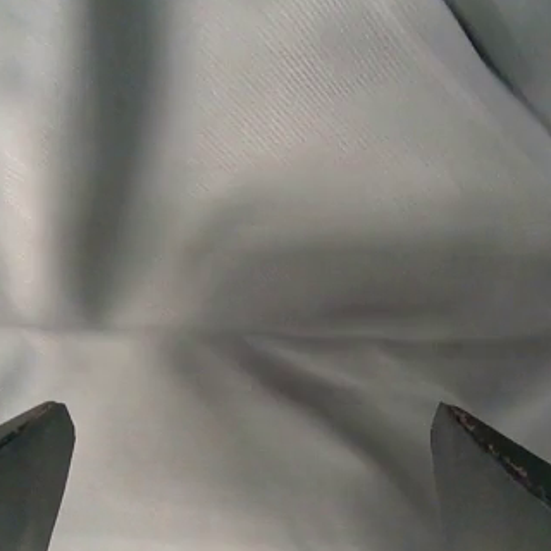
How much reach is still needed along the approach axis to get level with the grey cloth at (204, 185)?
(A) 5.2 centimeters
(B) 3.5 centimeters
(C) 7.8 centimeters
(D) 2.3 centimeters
A
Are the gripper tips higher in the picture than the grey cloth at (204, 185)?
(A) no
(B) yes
A
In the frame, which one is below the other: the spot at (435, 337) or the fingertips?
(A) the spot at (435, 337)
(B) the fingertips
B
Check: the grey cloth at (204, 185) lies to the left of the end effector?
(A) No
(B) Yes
B
